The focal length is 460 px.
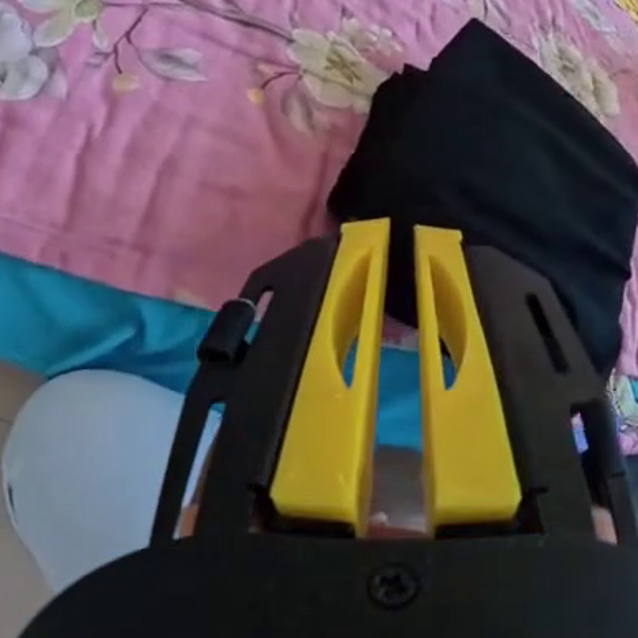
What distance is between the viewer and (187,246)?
0.304 m

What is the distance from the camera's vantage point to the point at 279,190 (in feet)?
1.086

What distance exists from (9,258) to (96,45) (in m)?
0.170

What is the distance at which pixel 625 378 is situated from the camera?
417mm

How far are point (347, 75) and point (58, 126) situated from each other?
24.7cm

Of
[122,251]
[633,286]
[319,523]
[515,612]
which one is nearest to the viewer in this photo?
[515,612]

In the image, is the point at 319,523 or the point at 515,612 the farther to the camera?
the point at 319,523

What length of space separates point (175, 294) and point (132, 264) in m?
0.034

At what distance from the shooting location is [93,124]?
289 millimetres

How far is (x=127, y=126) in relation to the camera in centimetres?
29.9

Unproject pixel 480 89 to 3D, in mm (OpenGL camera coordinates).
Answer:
(132, 190, -338)

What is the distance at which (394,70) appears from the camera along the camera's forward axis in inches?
15.80

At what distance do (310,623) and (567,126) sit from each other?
0.435 m

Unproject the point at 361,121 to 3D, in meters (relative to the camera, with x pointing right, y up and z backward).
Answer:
(0.033, 0.167, -0.370)

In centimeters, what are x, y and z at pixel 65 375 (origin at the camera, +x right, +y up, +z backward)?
(-17.5, -4.4, -30.3)

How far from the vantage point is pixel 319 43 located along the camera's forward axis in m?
0.377

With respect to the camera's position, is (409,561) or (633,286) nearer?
(409,561)

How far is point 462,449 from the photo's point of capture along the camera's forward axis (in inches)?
2.80

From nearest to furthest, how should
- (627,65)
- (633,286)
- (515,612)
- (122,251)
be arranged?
(515,612)
(122,251)
(633,286)
(627,65)

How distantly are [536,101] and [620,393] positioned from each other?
313 millimetres

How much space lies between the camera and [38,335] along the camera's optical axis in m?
0.292

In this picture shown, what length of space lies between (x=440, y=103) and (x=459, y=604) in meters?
0.351
